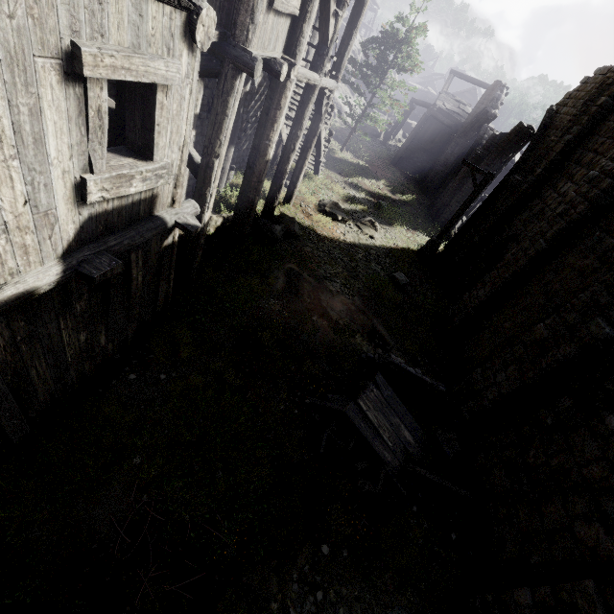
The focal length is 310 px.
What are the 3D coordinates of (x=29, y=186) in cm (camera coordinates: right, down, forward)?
(-244, -106, 270)

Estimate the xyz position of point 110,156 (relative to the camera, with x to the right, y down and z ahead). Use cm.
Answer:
(-230, -176, 360)

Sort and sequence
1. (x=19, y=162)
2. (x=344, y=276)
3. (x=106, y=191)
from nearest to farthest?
(x=19, y=162)
(x=106, y=191)
(x=344, y=276)

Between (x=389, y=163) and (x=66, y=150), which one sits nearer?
(x=66, y=150)

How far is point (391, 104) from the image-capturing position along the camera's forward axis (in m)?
19.6

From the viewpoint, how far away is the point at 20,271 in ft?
9.96

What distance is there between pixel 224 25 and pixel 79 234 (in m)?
4.29

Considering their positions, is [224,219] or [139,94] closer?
[139,94]

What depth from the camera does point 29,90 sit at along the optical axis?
2340 millimetres

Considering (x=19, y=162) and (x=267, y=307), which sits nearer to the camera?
(x=19, y=162)

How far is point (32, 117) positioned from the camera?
2451 millimetres

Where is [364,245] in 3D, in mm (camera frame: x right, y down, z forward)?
(2689, -2915, 14461)

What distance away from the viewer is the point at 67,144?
9.26 feet

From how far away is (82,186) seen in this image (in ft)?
10.4

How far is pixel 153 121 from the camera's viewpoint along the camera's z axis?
11.8 feet

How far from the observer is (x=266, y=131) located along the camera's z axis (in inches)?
301

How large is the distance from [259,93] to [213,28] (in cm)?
819

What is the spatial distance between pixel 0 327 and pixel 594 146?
15.8 meters

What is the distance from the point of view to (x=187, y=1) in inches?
126

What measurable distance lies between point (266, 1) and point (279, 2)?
15.1 inches

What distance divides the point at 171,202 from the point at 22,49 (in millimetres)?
2734

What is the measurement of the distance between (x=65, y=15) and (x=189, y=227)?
2.85 m

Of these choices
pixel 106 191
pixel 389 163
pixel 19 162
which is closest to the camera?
pixel 19 162
